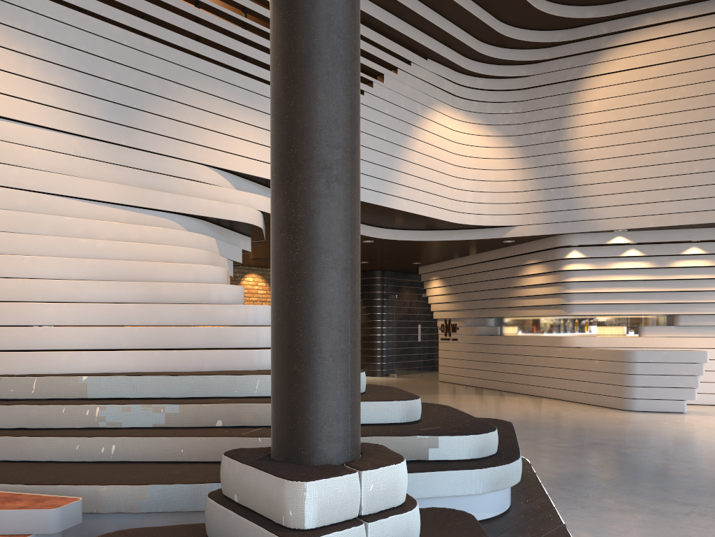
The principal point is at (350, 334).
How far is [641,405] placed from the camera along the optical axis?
9.08m

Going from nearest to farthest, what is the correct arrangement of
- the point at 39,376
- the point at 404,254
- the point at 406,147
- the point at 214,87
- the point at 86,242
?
the point at 39,376, the point at 86,242, the point at 214,87, the point at 406,147, the point at 404,254

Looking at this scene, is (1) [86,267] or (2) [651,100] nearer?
(1) [86,267]

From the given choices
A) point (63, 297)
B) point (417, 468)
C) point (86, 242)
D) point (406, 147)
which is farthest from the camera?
point (406, 147)

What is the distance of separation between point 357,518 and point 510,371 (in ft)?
32.7

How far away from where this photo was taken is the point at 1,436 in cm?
400

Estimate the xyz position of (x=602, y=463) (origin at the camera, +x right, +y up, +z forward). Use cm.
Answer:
(231, -117, 564)

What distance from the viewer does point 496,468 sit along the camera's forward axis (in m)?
3.90

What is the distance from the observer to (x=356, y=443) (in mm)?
2512

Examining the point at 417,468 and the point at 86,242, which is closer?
the point at 417,468

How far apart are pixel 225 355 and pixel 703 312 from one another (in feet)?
26.8

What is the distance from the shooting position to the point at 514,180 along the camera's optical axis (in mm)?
9920

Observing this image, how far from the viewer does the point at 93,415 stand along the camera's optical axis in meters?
4.18

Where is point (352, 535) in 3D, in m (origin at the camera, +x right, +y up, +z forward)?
(0.01, -0.72, 2.21)

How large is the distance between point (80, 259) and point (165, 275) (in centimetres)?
66

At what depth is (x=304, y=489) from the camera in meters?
2.15

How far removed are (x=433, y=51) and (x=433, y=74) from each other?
36 cm

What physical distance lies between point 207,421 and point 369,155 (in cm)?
501

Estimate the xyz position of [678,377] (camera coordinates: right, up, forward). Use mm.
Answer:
(4763, -620, 8939)

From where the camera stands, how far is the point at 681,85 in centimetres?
878

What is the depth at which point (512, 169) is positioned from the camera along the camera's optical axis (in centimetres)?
992

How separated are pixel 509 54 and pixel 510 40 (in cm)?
28

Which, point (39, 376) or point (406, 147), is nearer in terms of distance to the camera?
point (39, 376)
